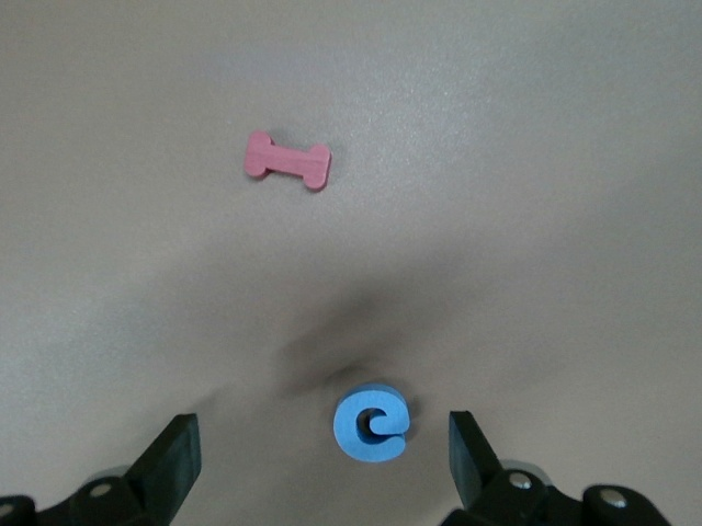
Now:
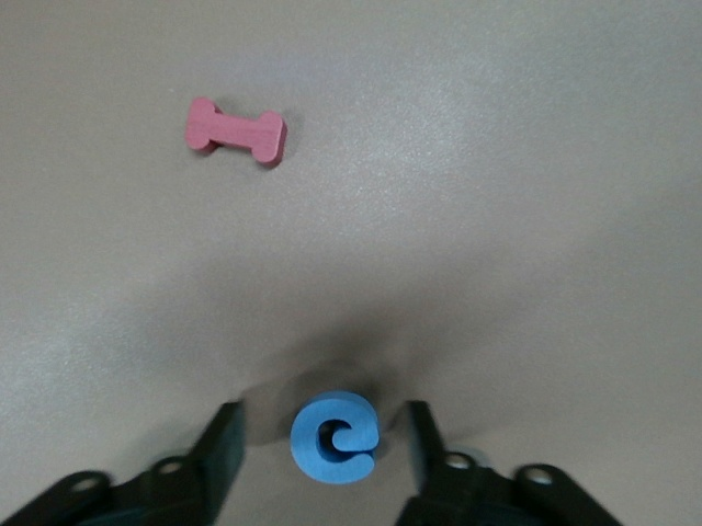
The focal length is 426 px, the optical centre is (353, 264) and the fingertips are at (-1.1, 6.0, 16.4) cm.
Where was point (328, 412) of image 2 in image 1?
[366, 401]
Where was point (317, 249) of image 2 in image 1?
[351, 256]
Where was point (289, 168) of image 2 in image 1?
[332, 191]
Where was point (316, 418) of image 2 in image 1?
[356, 406]
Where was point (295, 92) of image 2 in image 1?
[338, 124]
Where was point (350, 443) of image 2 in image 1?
[385, 427]
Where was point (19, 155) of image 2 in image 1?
[93, 178]
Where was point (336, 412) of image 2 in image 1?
[373, 402]
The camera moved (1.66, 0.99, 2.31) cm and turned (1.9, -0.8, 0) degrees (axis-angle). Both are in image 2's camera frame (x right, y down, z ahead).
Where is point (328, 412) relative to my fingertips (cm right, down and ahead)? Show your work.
Match in image 1: (366, 401)
Lens distortion: small
Without the rotation = (366, 401) rotated by (-1.9, 0.8, 0) degrees = (372, 417)
Disparity in x = 372 - 328 = 44 px
Pixels from centre = 372 - 353 = 19 px
Depth = (focal length * move right - pixels from centre * move ahead) / disparity = (426 * 1.66 - 19 * 2.31) / 44 = (707.16 - 43.89) / 44 = 663.27 / 44 = 15.1 cm
Right of the camera = (x - centre x) * depth / focal length = (328 - 353) * 15.1 / 426 = -0.9 cm
Down from the camera = (y - centre y) * depth / focal length = (412 - 264) * 15.1 / 426 = 5.2 cm
Offset = (right, down, depth) - fingertips = (-0.9, 5.2, 15.1) - (-1.1, 6.0, 16.4) = (0.2, -0.8, -1.3) cm
Would closing now pinch that exact spot? yes
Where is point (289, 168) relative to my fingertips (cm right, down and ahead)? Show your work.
Match in image 1: (332, 191)
Lens distortion: small
Without the rotation = (332, 191) rotated by (-1.9, 0.8, 0) degrees = (338, 206)
Disparity in x = 338 - 289 = 49 px
Pixels from centre = 338 - 353 = -15 px
Depth = (focal length * move right - pixels from centre * move ahead) / disparity = (426 * 1.66 - (-15) * 2.31) / 49 = (707.16 - (-34.65)) / 49 = 741.81 / 49 = 15.1 cm
Right of the camera = (x - centre x) * depth / focal length = (289 - 353) * 15.1 / 426 = -2.3 cm
Down from the camera = (y - centre y) * depth / focal length = (168 - 264) * 15.1 / 426 = -3.4 cm
Offset = (right, down, depth) - fingertips = (-2.3, -3.4, 15.1) - (-1.1, 6.0, 16.4) = (-1.2, -9.4, -1.3) cm
Would closing now pinch that exact spot? no
